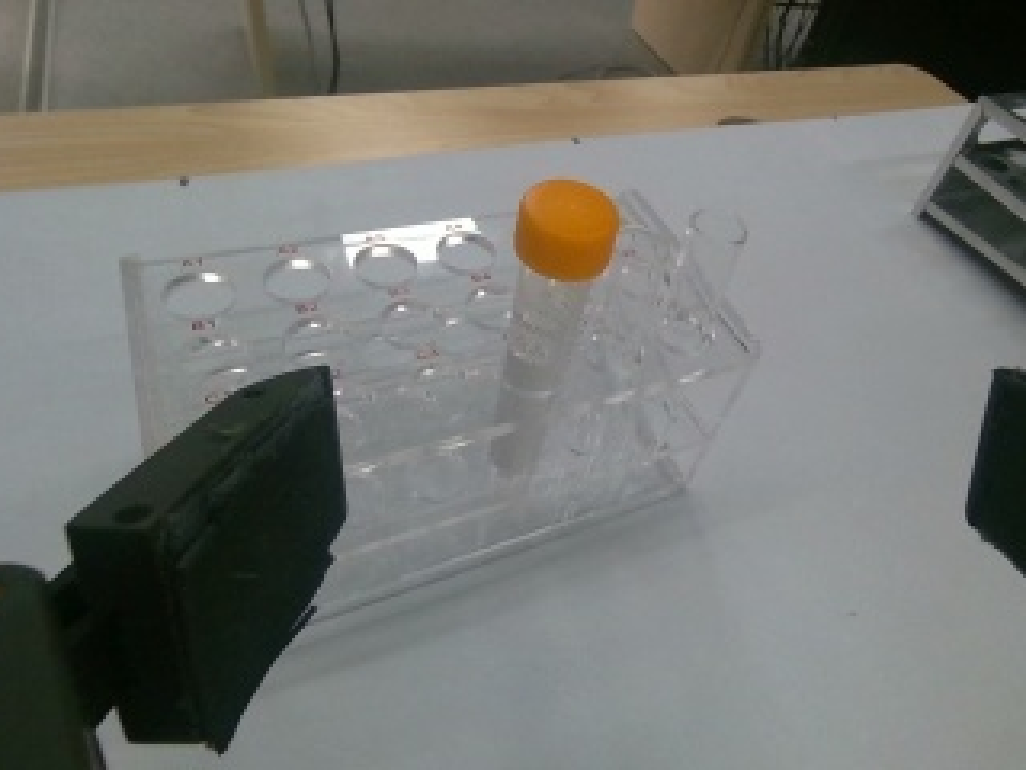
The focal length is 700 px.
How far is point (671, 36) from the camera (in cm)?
206.7
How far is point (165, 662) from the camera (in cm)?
6.1
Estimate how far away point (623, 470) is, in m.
0.23
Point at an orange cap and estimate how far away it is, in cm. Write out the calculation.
Pixel: (565, 213)
Edge pixels: (517, 231), (617, 231)
Size in pixels = 617 - 517 = 100 px
Real size ≈ 2.0 cm
Depth = focal length · real size / size in pixels = 700 · 2.0 / 100 = 14.0 cm
